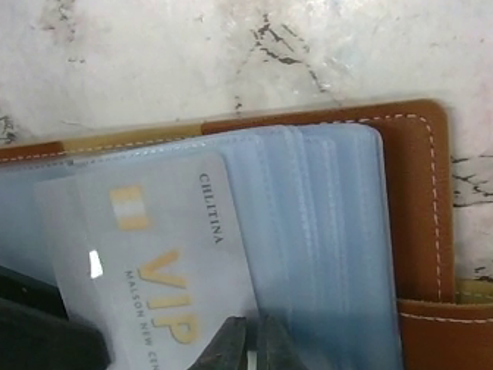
Is the card holder located at <455, 325> farther from the right or left edge of the photo?
Answer:
Left.
After flipping this image so left swaps with right, is the pale grey-white credit card located at <143, 231> on the left or right?
Answer:
Right.
